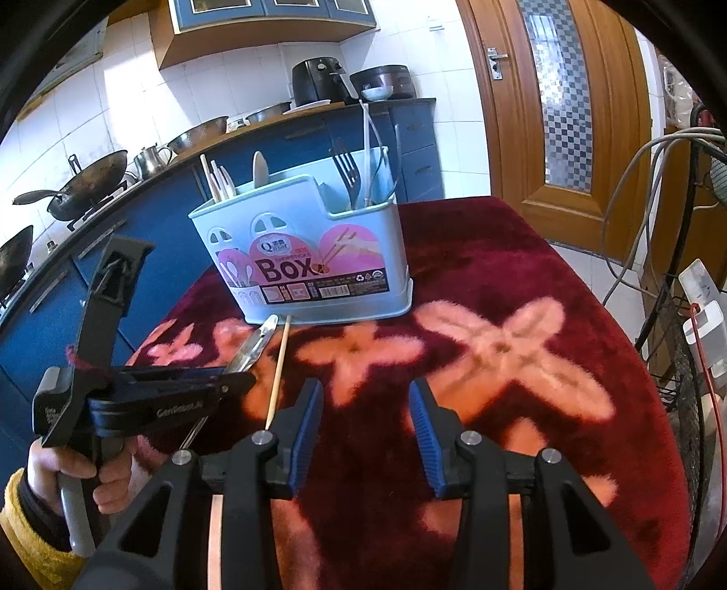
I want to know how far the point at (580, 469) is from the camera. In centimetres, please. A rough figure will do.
10

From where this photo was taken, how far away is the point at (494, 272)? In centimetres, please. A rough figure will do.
27

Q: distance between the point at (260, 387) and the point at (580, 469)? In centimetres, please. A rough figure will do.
23

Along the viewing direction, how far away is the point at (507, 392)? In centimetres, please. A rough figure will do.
16

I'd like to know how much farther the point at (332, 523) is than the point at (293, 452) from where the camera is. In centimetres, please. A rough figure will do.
5

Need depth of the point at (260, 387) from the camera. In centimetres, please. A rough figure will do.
21

